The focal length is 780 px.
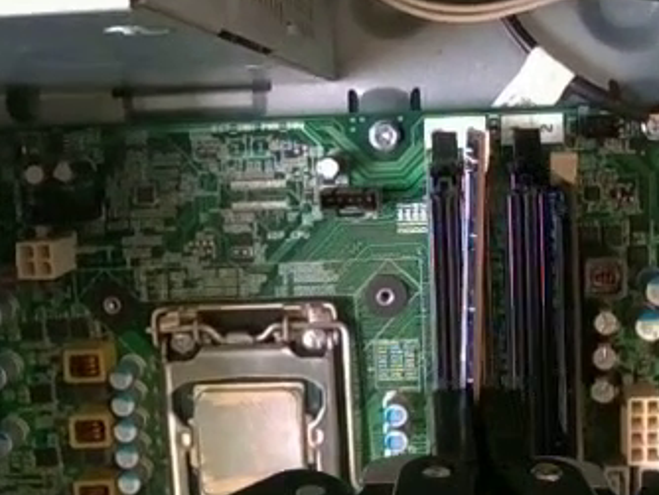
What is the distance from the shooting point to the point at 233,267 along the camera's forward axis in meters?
0.217

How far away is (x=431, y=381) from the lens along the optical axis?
0.216 m

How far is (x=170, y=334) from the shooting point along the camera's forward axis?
220mm

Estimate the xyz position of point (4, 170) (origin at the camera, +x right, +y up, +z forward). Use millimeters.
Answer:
(-88, 21, 220)

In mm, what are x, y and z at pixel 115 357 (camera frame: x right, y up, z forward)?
(-58, -30, 225)

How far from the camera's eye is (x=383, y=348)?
0.216 m

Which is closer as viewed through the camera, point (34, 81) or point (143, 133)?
point (34, 81)

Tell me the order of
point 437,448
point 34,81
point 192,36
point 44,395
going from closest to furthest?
point 192,36 < point 437,448 < point 34,81 < point 44,395

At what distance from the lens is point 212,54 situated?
0.378 feet

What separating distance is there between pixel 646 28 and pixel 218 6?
0.506 ft

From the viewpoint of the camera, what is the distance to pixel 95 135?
0.707ft

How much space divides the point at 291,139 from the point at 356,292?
45 millimetres

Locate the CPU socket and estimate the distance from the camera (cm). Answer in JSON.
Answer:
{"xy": [249, 434], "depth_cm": 22.0}

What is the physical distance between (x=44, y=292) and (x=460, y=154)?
0.395ft

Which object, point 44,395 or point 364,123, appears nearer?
point 364,123

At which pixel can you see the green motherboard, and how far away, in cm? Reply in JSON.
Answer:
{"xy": [176, 212], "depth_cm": 21.7}

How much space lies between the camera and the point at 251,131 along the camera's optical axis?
211mm

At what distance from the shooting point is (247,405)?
0.715ft

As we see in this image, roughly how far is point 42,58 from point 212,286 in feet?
0.360
